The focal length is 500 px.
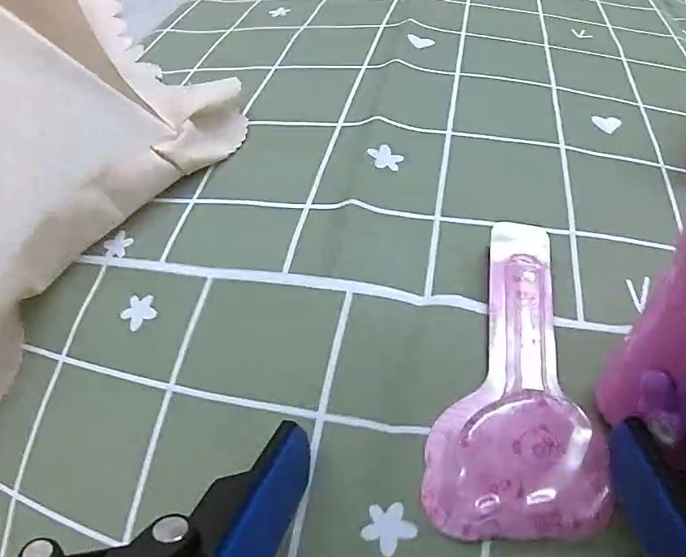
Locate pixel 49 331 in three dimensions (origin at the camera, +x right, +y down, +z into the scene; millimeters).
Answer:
(-111, 17, 162)

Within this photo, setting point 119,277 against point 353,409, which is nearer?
point 353,409

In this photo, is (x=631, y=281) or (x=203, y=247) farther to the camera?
(x=203, y=247)

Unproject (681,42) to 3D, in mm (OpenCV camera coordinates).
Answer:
(220, -170, 256)

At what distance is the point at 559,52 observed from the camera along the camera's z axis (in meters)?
0.242

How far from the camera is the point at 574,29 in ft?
0.857

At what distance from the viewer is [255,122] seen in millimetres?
219

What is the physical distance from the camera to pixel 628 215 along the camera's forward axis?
6.51 inches

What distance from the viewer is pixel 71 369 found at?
15.1 cm

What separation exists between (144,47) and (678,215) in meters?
0.323

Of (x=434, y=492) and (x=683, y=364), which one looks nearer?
(x=683, y=364)

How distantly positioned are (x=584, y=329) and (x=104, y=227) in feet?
0.586

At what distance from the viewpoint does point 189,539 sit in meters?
0.074

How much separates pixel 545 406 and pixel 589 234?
0.075 metres

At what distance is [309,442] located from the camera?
12.8cm

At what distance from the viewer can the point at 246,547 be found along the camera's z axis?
3.17 inches

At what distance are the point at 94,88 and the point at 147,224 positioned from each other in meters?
0.060
